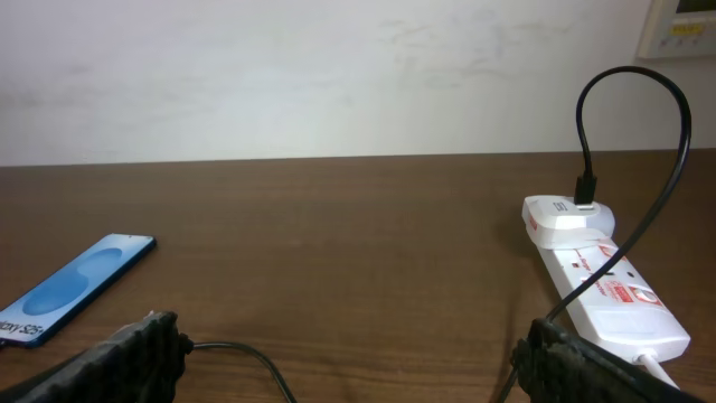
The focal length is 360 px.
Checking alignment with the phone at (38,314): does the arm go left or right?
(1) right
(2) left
2
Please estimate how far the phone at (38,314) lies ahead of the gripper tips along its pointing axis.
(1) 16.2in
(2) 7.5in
2
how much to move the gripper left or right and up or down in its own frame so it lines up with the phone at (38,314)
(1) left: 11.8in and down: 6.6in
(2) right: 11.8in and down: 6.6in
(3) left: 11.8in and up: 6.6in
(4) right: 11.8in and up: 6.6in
1
